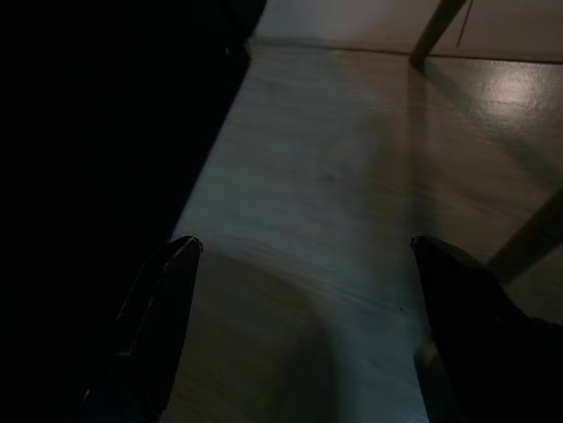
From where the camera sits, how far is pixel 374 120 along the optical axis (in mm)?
541

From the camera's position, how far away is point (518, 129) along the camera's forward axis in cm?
47.1

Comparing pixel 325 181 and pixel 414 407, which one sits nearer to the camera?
pixel 414 407

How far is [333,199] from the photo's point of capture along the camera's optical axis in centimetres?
52.6

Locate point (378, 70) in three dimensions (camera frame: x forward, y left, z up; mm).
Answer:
(565, -146, 219)

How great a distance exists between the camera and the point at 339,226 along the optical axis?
51.1 centimetres

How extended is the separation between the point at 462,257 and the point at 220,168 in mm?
559

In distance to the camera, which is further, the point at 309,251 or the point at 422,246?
the point at 309,251

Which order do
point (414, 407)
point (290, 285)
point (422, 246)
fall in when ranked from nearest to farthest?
1. point (422, 246)
2. point (414, 407)
3. point (290, 285)

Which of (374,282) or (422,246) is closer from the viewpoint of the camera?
(422,246)

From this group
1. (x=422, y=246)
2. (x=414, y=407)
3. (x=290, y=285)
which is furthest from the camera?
(x=290, y=285)

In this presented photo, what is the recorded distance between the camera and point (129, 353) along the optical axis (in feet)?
0.213

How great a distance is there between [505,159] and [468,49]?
0.584 ft

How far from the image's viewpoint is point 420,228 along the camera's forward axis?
471 millimetres

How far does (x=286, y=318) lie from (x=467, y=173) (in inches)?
12.32

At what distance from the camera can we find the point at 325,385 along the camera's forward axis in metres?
0.444

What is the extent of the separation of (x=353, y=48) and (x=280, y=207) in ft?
0.966

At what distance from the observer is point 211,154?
639mm

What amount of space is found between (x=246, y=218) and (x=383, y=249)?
0.218m

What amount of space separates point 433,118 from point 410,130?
0.117ft

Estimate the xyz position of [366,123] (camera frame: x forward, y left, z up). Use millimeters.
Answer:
(545, -122, 130)

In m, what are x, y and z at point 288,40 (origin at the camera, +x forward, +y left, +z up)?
(0.657, -0.004, 0.311)

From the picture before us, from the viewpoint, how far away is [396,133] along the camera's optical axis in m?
0.523
